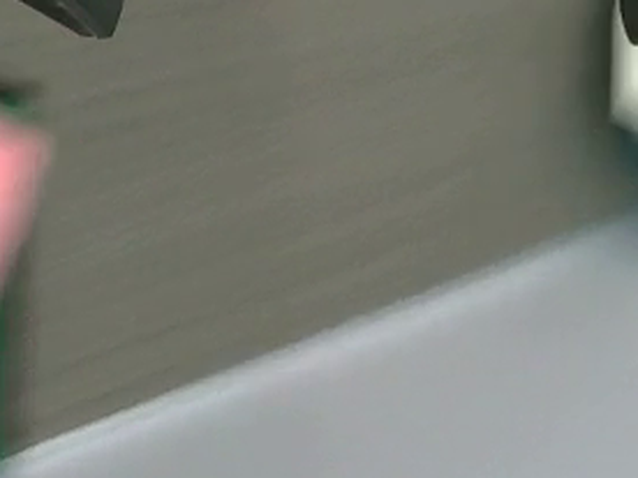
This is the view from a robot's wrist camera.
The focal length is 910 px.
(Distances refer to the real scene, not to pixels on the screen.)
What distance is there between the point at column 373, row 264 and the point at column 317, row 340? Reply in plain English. The estimated distance from the point at column 317, row 340 to the point at column 373, row 264 is 6.4 cm.
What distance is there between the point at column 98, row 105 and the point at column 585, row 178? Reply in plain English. Between the point at column 98, row 105 and the point at column 585, row 178, the distance is 40.4 cm.
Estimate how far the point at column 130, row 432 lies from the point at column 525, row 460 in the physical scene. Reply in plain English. The actual distance between the point at column 525, row 460 and the point at column 130, row 432 is close to 23.4 cm.
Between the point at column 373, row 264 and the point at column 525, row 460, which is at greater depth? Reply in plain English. In this photo, of the point at column 373, row 264 and the point at column 525, row 460, the more distant one is the point at column 373, row 264.
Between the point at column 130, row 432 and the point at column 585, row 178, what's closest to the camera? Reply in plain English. Measured from the camera, the closer of the point at column 130, row 432 and the point at column 585, row 178 is the point at column 130, row 432.
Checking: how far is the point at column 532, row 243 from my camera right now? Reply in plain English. Seen from the camera, the point at column 532, row 243 lies at a depth of 71.2 cm.
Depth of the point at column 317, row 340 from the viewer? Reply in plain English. The camera is separated from the point at column 317, row 340 by 62.6 cm.
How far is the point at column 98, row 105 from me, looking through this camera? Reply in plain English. From the look of it, the point at column 98, row 105 is 49.6 cm from the camera.
